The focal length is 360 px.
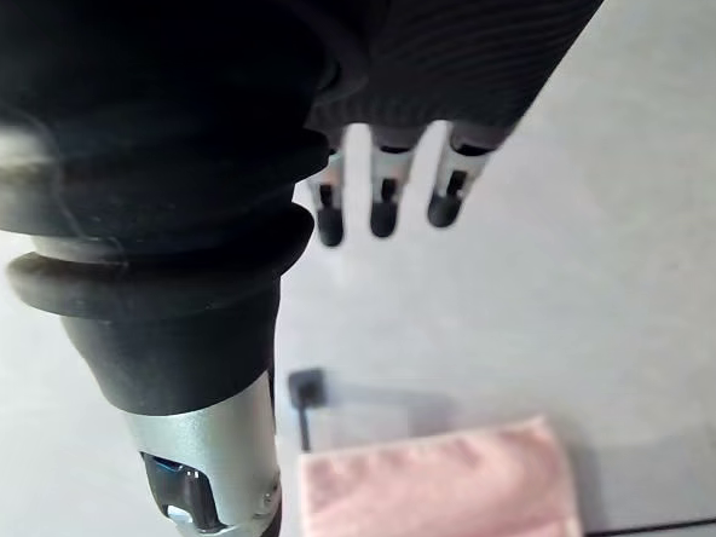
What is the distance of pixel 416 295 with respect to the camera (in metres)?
0.570

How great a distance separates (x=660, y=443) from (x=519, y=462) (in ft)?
0.702

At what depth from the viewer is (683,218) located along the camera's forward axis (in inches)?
21.46

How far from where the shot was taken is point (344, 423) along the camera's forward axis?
55.6 cm

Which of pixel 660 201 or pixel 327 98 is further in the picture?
pixel 660 201

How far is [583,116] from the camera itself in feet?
1.900

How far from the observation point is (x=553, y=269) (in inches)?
21.83

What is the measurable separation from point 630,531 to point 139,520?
0.731 meters

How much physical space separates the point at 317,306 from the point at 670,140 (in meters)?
0.605

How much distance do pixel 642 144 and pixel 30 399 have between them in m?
1.081

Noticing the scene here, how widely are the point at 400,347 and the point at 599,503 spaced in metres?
0.352

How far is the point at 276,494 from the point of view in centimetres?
10.5

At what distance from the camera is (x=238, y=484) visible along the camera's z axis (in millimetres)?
90

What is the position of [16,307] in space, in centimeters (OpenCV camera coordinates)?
(-60.2, 6.9, 63.7)

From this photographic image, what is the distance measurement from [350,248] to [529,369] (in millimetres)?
327

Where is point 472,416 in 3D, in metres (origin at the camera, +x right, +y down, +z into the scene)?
(0.170, 0.221, 0.539)

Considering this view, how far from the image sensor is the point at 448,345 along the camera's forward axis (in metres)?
0.555

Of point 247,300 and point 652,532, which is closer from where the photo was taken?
point 247,300

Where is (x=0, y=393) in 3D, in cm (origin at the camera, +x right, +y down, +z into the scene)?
(-62.0, 21.7, 62.1)

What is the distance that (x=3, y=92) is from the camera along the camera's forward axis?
0.115 feet

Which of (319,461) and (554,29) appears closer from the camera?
(554,29)
